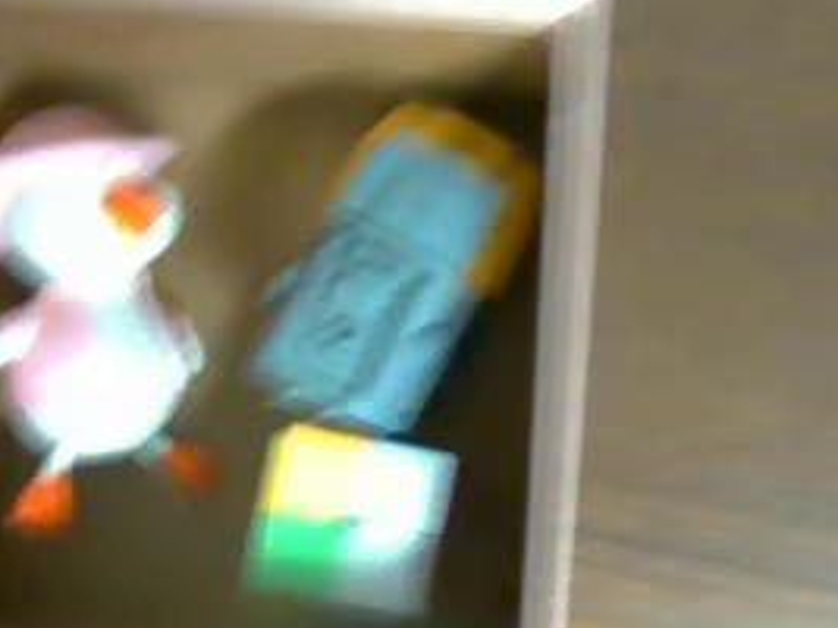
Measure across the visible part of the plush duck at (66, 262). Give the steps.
Actual size ≈ 10.9 cm
Endpoints: (46, 113), (94, 458)
Size in the image = √((94 - 46)² + (458 - 113)²) = 348 px
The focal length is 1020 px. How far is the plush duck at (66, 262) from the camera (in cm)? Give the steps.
Distance from the camera = focal length × actual size / size in the image = 1020 × 10.9 / 348 = 31.9 cm
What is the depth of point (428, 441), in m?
0.352
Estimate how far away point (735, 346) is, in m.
0.356
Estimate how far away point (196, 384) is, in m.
0.354
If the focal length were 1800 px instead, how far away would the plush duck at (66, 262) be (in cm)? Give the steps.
Distance from the camera = focal length × actual size / size in the image = 1800 × 10.9 / 348 = 56.4 cm
